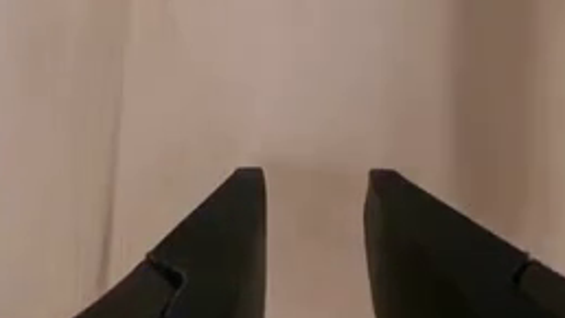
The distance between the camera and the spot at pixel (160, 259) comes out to eight centimetres.
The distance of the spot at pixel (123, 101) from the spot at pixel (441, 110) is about eleven centimetres.
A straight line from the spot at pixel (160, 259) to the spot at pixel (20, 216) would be nineteen centimetres long.
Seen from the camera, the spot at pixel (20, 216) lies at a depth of twenty-five centimetres.
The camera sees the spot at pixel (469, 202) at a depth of twenty-four centimetres.
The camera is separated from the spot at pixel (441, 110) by twenty-three centimetres.
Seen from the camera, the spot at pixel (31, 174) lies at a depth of twenty-five centimetres.
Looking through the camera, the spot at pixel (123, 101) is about twenty-five centimetres away.
